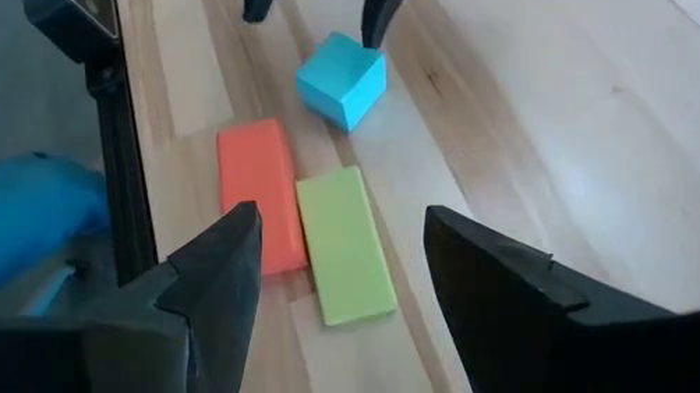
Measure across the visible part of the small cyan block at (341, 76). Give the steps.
Actual size: about 3.6 cm
Edges: (314, 55), (373, 102)
Size in the image = sqrt((373 - 314)^2 + (102 - 55)^2) = 75 px
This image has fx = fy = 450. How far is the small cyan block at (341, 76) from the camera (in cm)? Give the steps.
Distance = focal length * actual size / size in the image = 450 * 3.6 / 75 = 21.6 cm
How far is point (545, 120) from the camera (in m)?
0.20
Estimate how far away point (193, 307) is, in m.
0.06
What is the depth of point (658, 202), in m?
0.18
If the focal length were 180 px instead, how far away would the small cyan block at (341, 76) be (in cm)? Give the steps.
Distance = focal length * actual size / size in the image = 180 * 3.6 / 75 = 8.6 cm
